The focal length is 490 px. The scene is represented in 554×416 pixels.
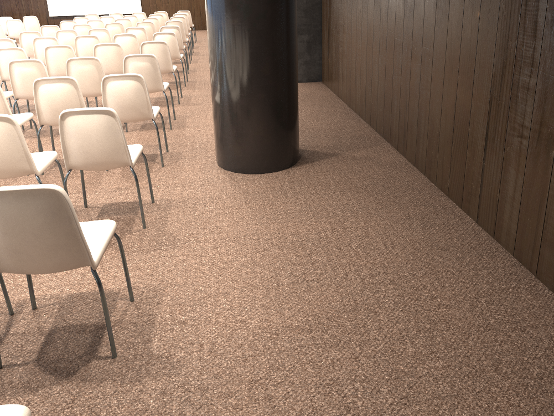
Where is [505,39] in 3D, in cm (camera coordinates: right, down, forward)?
(135, -99, 274)

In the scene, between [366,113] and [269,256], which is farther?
[366,113]

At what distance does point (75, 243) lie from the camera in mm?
2088

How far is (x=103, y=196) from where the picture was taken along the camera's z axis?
396 centimetres

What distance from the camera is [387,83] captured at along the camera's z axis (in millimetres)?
4766

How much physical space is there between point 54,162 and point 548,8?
430 cm

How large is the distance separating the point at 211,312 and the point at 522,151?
194 centimetres

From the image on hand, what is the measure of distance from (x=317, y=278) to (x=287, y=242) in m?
0.44

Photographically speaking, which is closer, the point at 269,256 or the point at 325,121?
the point at 269,256

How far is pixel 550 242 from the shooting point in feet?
8.65

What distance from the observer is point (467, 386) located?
84.6 inches

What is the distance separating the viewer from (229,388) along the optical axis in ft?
7.16

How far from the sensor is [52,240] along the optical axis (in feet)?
6.65

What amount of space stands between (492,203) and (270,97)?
190 centimetres

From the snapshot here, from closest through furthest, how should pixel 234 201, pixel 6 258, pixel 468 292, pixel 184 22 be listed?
1. pixel 6 258
2. pixel 468 292
3. pixel 234 201
4. pixel 184 22

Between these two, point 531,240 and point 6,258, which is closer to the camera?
point 6,258

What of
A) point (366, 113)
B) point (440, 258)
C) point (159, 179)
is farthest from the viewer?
point (366, 113)

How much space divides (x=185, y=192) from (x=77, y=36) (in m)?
4.64

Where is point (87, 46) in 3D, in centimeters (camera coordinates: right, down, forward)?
(-294, -247, 724)

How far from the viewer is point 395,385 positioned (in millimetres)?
2166

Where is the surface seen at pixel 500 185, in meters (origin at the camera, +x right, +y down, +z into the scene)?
(1.39, -0.14, 3.03)

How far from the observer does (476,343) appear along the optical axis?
2.37 metres

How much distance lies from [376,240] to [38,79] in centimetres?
305
